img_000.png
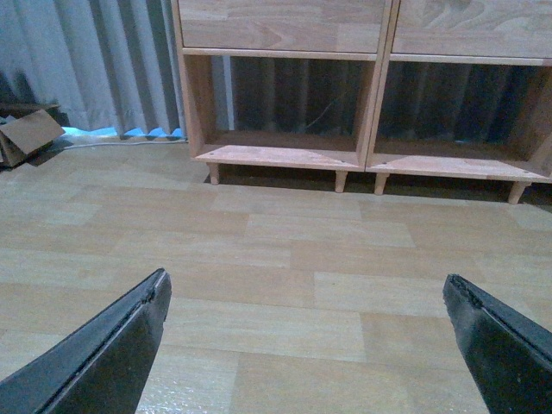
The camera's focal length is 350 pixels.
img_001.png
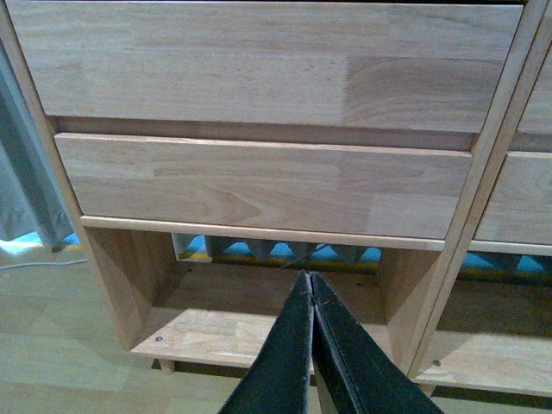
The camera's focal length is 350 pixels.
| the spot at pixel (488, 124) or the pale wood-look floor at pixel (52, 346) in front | The spot at pixel (488, 124) |
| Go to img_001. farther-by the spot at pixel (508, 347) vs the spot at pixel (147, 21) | 0.4 metres |
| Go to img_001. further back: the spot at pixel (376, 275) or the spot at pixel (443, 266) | The spot at pixel (376, 275) |
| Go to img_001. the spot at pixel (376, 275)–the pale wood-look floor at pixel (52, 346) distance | 0.9 metres |
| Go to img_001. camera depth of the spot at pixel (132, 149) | 0.5 metres |
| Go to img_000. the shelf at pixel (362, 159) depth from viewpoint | 1.2 metres |
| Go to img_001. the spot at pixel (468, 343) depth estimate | 0.7 metres |
